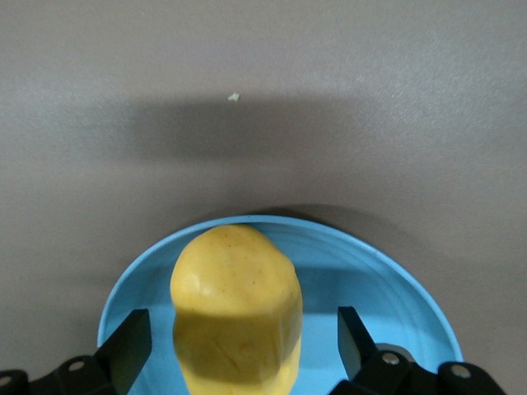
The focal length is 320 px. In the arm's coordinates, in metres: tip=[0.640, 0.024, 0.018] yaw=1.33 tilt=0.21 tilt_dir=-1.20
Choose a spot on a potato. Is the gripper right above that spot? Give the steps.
Potato: at (237, 304)
Where the gripper would land: (244, 314)
Gap right in the picture ~ 0.006 m (as if seen from straight overhead; perspective puts the point's pixel left of the landing spot)
Gap up in the picture ~ 0.026 m
Picture right, in the arm's axes = (cos(yaw), sin(yaw)) = (cos(1.33), sin(1.33)) = (0.238, 0.971)
Picture up, in the arm's axes = (-sin(yaw), cos(yaw)) = (-0.971, 0.238)
Move = gap right * picture right + gap up * picture up = 0.006 * (0.238, 0.971) + 0.026 * (-0.971, 0.238) = (-0.024, 0.012) m
Goal = tip + move = (0.640, 0.024) + (-0.024, 0.012) = (0.616, 0.036) m
Distance to move = sqrt((-0.024)**2 + 0.012**2) = 0.027 m
Lined up (within 0.02 m)? 0.027 >= 0.02, so no
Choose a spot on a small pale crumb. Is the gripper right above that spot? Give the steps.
Small pale crumb: at (234, 97)
Where the gripper would land: (244, 314)
Gap right in the picture ~ -0.006 m
Gap up in the picture ~ 0.109 m
Picture right, in the arm's axes = (cos(yaw), sin(yaw)) = (cos(1.33), sin(1.33)) = (0.238, 0.971)
Picture up, in the arm's axes = (-sin(yaw), cos(yaw)) = (-0.971, 0.238)
Move = gap right * picture right + gap up * picture up = -0.006 * (0.238, 0.971) + 0.109 * (-0.971, 0.238) = (-0.107, 0.020) m
Goal = tip + move = (0.640, 0.024) + (-0.107, 0.020) = (0.533, 0.044) m
Distance to move = sqrt((-0.107)**2 + 0.020**2) = 0.109 m
Lined up (within 0.02 m)? 0.109 >= 0.02, so no
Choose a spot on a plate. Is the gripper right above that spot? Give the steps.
Plate: at (388, 289)
Where the gripper would land: (244, 314)
Gap right in the picture ~ 0.072 m
Gap up in the picture ~ 0.013 m
Picture right, in the arm's axes = (cos(yaw), sin(yaw)) = (cos(1.33), sin(1.33)) = (0.238, 0.971)
Picture up, in the arm's axes = (-sin(yaw), cos(yaw)) = (-0.971, 0.238)
Move = gap right * picture right + gap up * picture up = 0.072 * (0.238, 0.971) + 0.013 * (-0.971, 0.238) = (0.005, 0.073) m
Goal = tip + move = (0.640, 0.024) + (0.005, 0.073) = (0.645, 0.097) m
Distance to move = sqrt(0.005**2 + 0.073**2) = 0.073 m
Lined up (within 0.02 m)? 0.073 >= 0.02, so no
